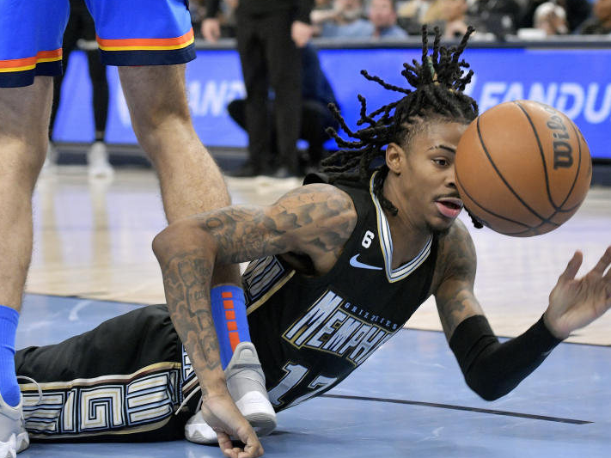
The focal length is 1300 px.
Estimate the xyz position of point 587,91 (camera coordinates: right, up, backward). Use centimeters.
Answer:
(219, 107, -1008)

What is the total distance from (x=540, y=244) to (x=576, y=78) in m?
3.51

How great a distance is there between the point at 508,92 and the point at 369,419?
7.40 m

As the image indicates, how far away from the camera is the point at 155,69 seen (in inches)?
127

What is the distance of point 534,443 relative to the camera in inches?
119

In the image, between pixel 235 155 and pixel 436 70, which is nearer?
pixel 436 70

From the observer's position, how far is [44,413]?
312cm

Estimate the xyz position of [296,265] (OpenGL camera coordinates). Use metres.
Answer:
(-0.02, -0.09, -3.07)

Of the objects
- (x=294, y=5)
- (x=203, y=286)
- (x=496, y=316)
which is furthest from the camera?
(x=294, y=5)

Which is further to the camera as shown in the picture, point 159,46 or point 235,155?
point 235,155

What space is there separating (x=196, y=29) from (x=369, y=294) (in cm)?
1148

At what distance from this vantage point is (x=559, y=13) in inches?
446

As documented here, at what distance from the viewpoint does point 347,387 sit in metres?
3.74

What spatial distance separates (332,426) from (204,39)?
936cm

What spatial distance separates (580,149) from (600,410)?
2.65 feet

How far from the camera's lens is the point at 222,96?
11890mm

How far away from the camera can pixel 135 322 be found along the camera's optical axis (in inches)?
126

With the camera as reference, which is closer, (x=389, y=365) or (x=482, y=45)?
(x=389, y=365)

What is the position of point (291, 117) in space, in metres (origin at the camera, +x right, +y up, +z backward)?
(-0.11, 0.88, -10.19)

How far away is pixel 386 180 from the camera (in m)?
3.15

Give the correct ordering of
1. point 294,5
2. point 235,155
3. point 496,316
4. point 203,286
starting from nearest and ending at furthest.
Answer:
1. point 203,286
2. point 496,316
3. point 294,5
4. point 235,155

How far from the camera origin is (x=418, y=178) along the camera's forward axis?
3.03m

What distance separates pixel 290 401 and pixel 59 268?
10.2 ft
